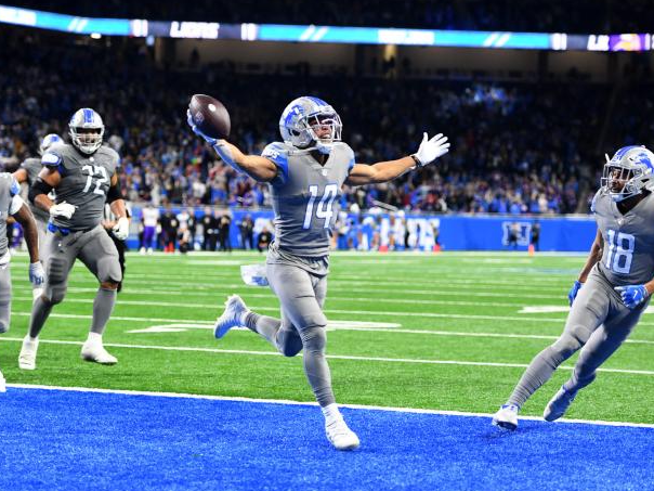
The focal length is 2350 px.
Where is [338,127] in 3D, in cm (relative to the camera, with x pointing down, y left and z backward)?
(-63, -6, -1262)

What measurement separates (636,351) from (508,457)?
9.81 meters

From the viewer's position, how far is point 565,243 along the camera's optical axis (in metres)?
73.3

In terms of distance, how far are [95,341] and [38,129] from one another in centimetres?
5659

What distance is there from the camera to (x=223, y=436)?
12385mm

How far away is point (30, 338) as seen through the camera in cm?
1797

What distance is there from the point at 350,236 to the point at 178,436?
57880 millimetres

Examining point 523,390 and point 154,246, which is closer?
point 523,390

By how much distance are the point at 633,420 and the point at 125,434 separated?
127 inches

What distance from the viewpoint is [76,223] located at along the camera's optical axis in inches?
714

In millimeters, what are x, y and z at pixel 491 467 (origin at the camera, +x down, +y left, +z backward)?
(1034, -764, -10960)

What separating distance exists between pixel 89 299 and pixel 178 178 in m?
41.1

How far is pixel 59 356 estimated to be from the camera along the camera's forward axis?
63.5 ft

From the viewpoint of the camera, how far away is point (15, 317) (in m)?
26.0

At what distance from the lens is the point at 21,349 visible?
19.2 m

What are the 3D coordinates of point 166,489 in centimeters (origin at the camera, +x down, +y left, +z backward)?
(102, 68, -988)

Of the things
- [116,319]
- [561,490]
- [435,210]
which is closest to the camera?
[561,490]

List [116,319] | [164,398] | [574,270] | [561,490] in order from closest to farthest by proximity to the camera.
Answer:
[561,490], [164,398], [116,319], [574,270]

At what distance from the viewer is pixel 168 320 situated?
25944 millimetres

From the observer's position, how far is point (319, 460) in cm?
1124

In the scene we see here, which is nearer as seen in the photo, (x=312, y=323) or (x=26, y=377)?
(x=312, y=323)

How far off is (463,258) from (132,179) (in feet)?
43.3

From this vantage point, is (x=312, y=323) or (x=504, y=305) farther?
(x=504, y=305)
